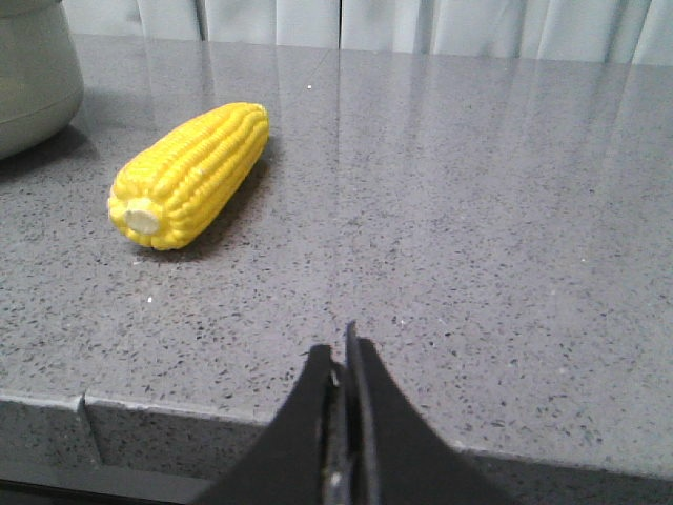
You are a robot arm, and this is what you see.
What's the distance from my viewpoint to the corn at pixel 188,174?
10.3 inches.
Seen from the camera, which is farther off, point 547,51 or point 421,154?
Point 547,51.
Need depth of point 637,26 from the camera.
26.2 inches.
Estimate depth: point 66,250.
10.8 inches.
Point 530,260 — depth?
10.9 inches.
